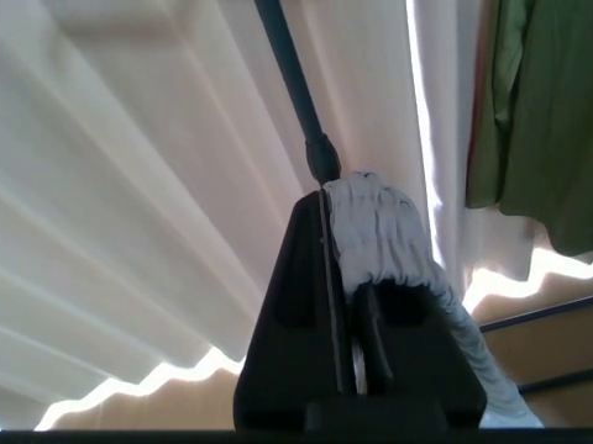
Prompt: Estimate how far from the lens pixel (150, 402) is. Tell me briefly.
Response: In camera coordinates, pixel (150, 402) has a depth of 124.5 cm.

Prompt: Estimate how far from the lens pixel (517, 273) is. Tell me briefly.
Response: In camera coordinates, pixel (517, 273) has a depth of 104.6 cm.

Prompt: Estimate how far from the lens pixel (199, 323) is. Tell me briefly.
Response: In camera coordinates, pixel (199, 323) has a depth of 101.7 cm.

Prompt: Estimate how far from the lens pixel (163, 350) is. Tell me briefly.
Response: In camera coordinates, pixel (163, 350) has a depth of 113.5 cm.

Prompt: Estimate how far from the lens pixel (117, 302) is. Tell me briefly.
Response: In camera coordinates, pixel (117, 302) has a depth of 89.7 cm.

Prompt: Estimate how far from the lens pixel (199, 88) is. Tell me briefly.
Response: In camera coordinates, pixel (199, 88) has a depth of 56.9 cm.

